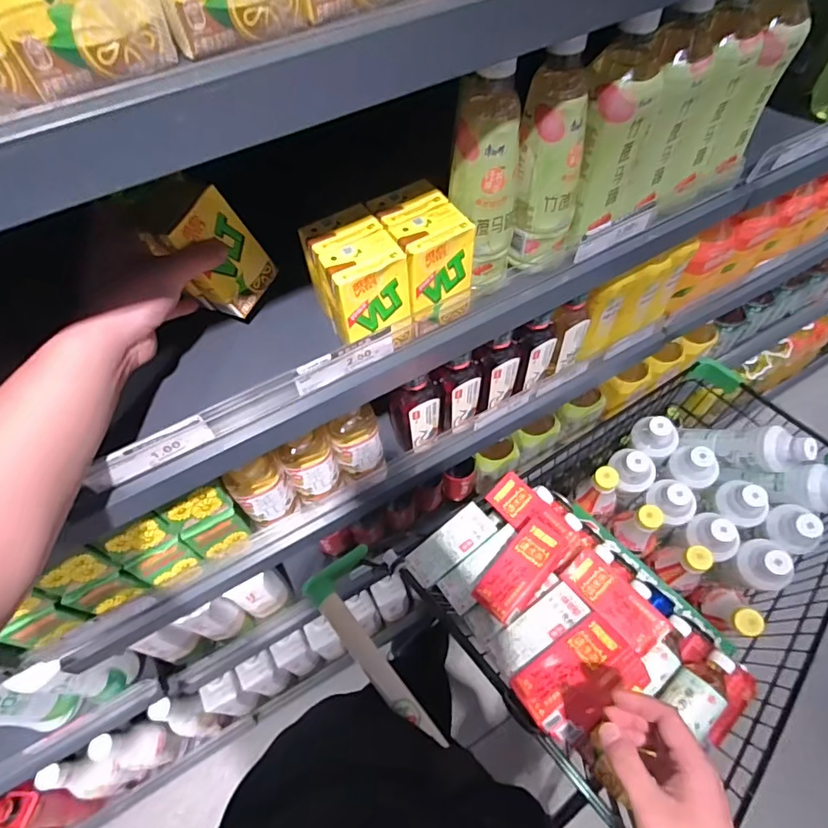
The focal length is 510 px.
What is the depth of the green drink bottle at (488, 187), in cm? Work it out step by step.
Edge pixels: (494, 64), (474, 289)
Actual size ≈ 20.1 cm
Size in pixels = sqrt((494 - 474)^2 + (289 - 64)^2) = 226 px
Distance = focal length * actual size / size in pixels = 510 * 20.1 / 226 = 45.4 cm
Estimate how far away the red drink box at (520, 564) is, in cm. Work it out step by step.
Edge pixels: (555, 528), (488, 613)
Actual size ≈ 13.7 cm
Size in pixels = sqrt((555 - 488)^2 + (613 - 528)^2) = 108 px
Distance = focal length * actual size / size in pixels = 510 * 13.7 / 108 = 64.7 cm
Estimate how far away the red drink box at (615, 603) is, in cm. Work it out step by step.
Edge pixels: (575, 557), (660, 641)
Actual size ≈ 14.8 cm
Size in pixels = sqrt((660 - 575)^2 + (641 - 557)^2) = 120 px
Distance = focal length * actual size / size in pixels = 510 * 14.8 / 120 = 62.9 cm
